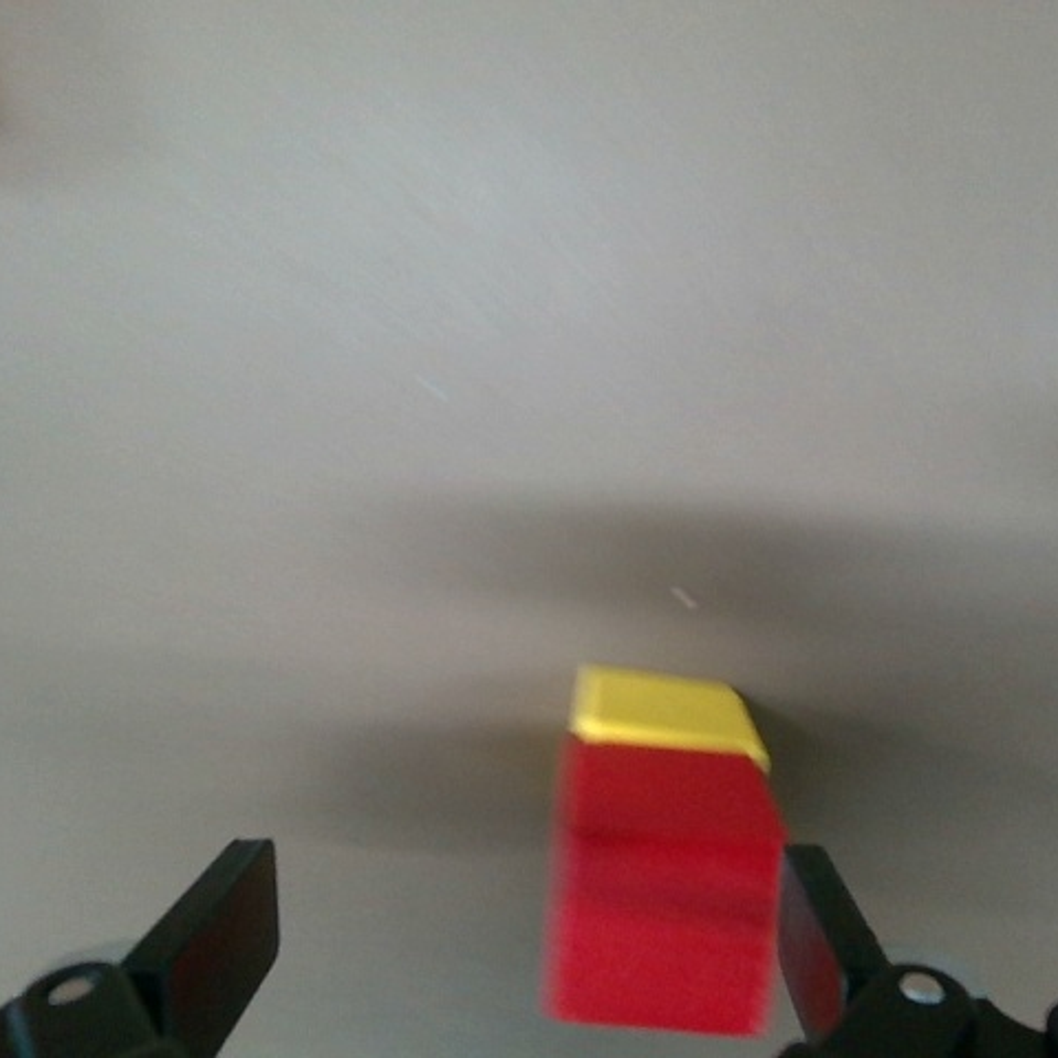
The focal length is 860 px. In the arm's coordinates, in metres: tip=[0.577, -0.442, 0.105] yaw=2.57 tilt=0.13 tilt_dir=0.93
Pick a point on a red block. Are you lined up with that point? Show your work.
Red block: at (668, 849)
Going straight down, the gripper lands at: (555, 657)
Offset right in the image ≈ 0.028 m
Offset up in the image ≈ -0.008 m
Image right, in the arm's axes = (cos(yaw), sin(yaw)) = (cos(2.57), sin(2.57)) = (-0.841, 0.541)
Image up, in the arm's axes = (-sin(yaw), cos(yaw)) = (-0.541, -0.841)
Move = offset right * image right + offset up * image up = 0.028 * (-0.841, 0.541) + (-0.008) * (-0.541, -0.841) = (-0.019, 0.022) m
Goal = tip + move = (0.577, -0.442) + (-0.019, 0.022) = (0.558, -0.420) m
Distance to move = sqrt((-0.019)^2 + 0.022^2) = 0.029 m
Lined up (within 0.02 m)? 0.029 >= 0.02, so no
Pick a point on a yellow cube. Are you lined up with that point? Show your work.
Yellow cube: at (629, 706)
Going straight down, the gripper lands at: (555, 657)
Offset right in the image ≈ 0.022 m
Offset up in the image ≈ -0.005 m
Image right, in the arm's axes = (cos(yaw), sin(yaw)) = (cos(2.57), sin(2.57)) = (-0.841, 0.541)
Image up, in the arm's axes = (-sin(yaw), cos(yaw)) = (-0.541, -0.841)
Move = offset right * image right + offset up * image up = 0.022 * (-0.841, 0.541) + (-0.005) * (-0.541, -0.841) = (-0.016, 0.016) m
Goal = tip + move = (0.577, -0.442) + (-0.016, 0.016) = (0.561, -0.426) m
Distance to move = sqrt((-0.016)^2 + 0.016^2) = 0.023 m
Lined up (within 0.02 m)? 0.023 >= 0.02, so no
